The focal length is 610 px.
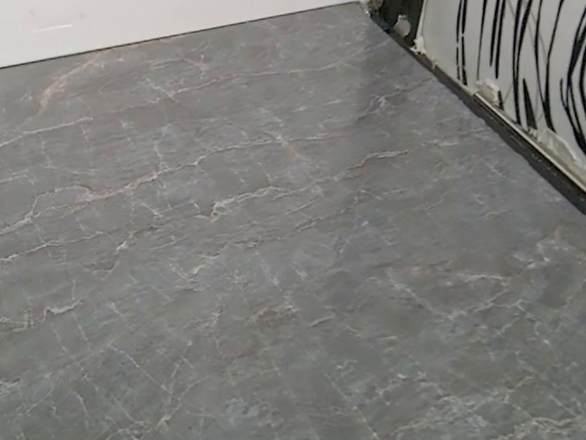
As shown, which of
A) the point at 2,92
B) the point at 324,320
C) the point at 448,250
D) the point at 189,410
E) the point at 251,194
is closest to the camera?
the point at 189,410

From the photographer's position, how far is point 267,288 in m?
0.266

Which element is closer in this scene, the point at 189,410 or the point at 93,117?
the point at 189,410

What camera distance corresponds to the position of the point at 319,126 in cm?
36.0

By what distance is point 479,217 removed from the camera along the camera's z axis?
0.309 meters

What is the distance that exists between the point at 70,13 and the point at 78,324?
0.282 m

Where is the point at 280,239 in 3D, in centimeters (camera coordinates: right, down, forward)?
(-0.9, 0.9, 28.8)

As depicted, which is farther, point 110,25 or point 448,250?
point 110,25

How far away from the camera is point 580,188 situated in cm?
40.3

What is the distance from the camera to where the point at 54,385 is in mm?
218

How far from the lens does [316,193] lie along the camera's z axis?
0.315 metres

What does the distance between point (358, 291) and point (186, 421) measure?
0.302 feet

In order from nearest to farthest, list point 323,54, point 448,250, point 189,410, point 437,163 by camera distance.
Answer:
point 189,410 < point 448,250 < point 437,163 < point 323,54

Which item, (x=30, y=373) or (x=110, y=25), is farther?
(x=110, y=25)

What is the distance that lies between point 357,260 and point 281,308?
0.143 feet

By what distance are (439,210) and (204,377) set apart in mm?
141

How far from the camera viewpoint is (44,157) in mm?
325

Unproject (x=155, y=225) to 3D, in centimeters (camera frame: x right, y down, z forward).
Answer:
(-6.8, 0.3, 28.9)

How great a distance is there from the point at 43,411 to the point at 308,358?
0.102 metres

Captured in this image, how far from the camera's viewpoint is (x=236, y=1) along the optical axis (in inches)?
19.05

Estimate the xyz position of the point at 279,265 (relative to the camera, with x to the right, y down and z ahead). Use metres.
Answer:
(-0.009, 0.019, 0.276)

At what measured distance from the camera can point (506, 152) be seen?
0.347m

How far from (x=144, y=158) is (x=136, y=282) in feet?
0.298
